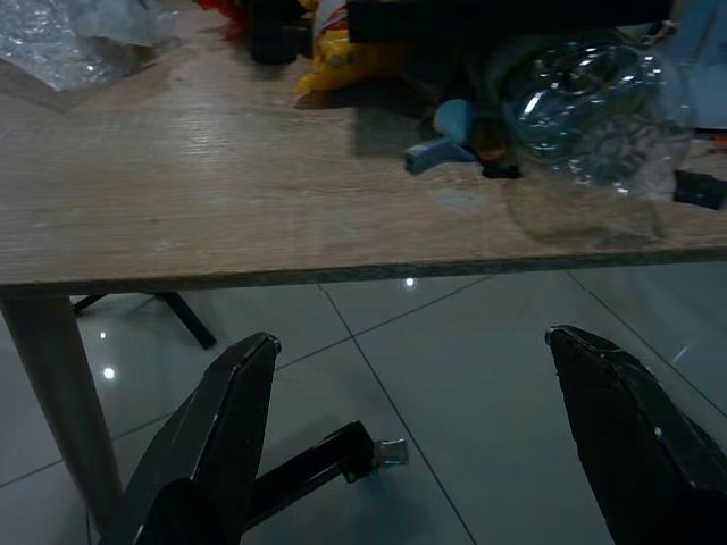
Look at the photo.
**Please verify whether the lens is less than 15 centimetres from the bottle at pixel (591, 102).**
No

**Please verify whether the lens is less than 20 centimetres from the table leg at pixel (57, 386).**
No

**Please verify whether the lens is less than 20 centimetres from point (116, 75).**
No

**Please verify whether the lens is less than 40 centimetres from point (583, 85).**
Yes

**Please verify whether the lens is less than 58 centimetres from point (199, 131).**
Yes

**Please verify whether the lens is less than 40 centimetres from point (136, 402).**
No

